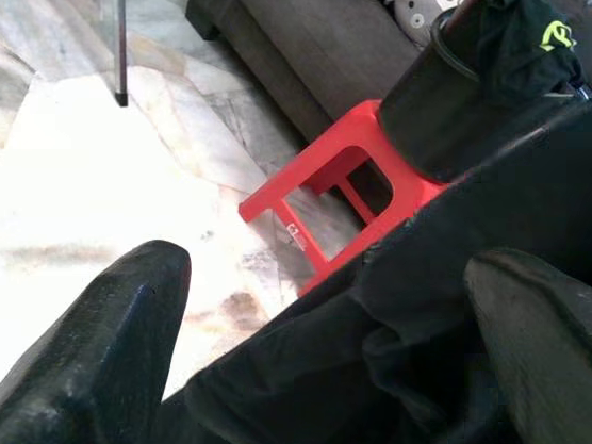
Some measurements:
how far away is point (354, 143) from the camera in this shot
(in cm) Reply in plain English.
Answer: Point (354, 143) sits 89.3 cm from the camera.
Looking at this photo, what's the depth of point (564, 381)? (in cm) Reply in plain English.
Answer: The image puts point (564, 381) at a depth of 6.7 cm.
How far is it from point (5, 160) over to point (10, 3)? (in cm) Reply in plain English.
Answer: Taking depth into account, point (5, 160) and point (10, 3) are 42.9 cm apart.
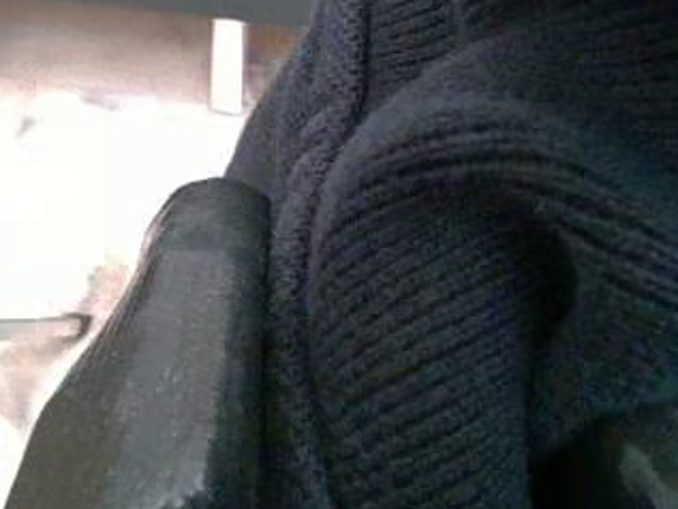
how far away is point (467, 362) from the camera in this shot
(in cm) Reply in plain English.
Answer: Point (467, 362) sits 6.0 cm from the camera.
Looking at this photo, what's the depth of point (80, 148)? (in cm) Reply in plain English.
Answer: The image puts point (80, 148) at a depth of 100.6 cm.
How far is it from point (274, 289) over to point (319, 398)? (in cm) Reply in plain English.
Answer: Taking depth into account, point (274, 289) and point (319, 398) are 1.1 cm apart.
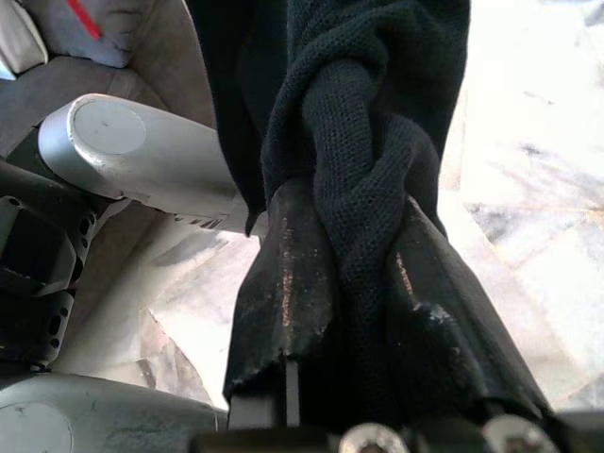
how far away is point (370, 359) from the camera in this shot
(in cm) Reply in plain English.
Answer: Point (370, 359) sits 6.2 cm from the camera.
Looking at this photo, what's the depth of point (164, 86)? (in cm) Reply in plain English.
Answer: The image puts point (164, 86) at a depth of 85.9 cm.
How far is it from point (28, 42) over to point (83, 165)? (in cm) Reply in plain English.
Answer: Taking depth into account, point (28, 42) and point (83, 165) are 72.7 cm apart.
